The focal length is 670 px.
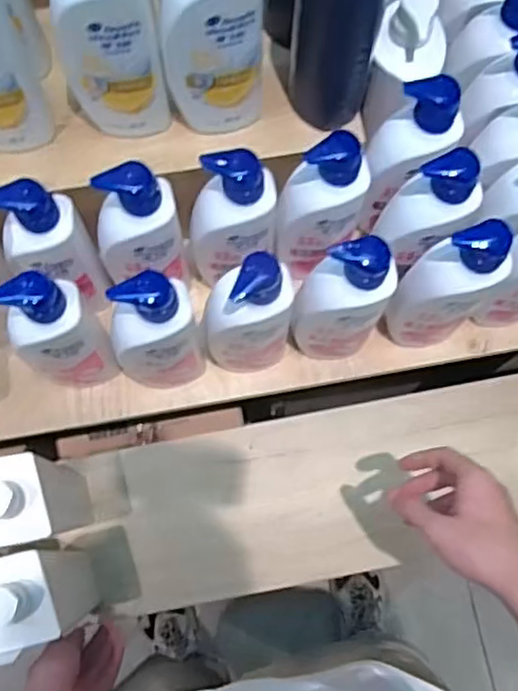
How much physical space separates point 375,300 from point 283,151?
178 mm

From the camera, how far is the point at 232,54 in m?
0.547

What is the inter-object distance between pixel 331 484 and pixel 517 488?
0.752 ft

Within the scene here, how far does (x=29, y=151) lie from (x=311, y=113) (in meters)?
0.266

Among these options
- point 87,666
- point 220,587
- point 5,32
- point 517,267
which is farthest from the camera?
point 220,587

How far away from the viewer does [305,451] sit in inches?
32.93

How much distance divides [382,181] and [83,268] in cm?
29.9

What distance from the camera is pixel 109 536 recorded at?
812 mm

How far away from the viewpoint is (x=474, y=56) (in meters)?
0.660

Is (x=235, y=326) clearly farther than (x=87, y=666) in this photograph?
No

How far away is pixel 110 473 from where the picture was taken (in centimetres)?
83.1

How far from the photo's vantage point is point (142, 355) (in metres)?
0.593

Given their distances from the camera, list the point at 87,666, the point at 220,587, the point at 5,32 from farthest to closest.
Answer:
the point at 220,587
the point at 87,666
the point at 5,32

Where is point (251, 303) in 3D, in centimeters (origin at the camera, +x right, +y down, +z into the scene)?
(-0.6, -3.5, 56.6)

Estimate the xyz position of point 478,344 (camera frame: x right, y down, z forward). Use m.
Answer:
(0.240, -0.001, 0.742)

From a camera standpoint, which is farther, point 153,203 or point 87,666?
point 87,666

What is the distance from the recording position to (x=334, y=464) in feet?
2.724

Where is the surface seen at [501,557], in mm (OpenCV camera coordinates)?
(183, 161, 507)

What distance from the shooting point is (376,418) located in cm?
85.0

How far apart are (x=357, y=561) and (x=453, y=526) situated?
0.297m

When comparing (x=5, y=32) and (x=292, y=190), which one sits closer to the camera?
(x=5, y=32)

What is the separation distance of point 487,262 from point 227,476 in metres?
0.424

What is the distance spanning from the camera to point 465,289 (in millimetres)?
576
